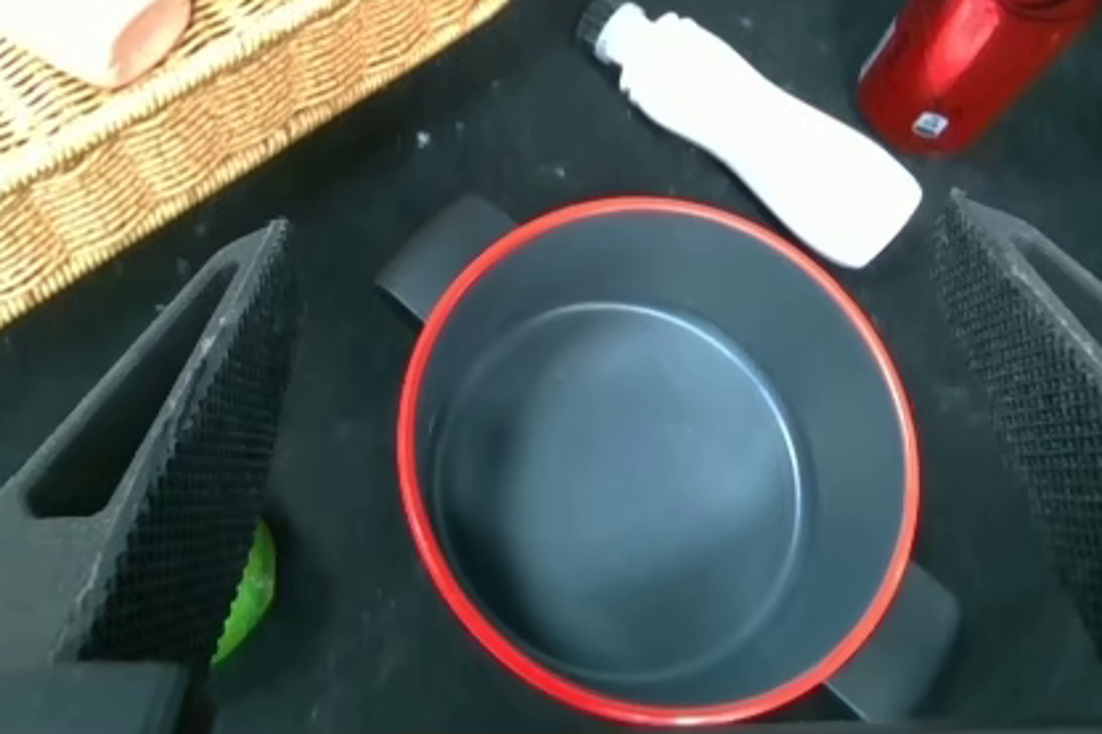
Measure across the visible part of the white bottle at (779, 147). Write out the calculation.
True span ≈ 15.1 cm
Edges: (591, 6), (896, 235)
Apparent span = √((896 - 591)² + (235 - 6)²) = 381 px
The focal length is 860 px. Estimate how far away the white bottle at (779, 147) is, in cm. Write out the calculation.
Distance from the camera = focal length × true span / apparent span = 860 × 15.1 / 381 = 34.1 cm
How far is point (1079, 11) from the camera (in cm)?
28.8
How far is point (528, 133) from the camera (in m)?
0.352
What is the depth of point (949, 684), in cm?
27.9
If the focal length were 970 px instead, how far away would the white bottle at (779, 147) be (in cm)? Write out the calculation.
Distance from the camera = focal length × true span / apparent span = 970 × 15.1 / 381 = 38.4 cm
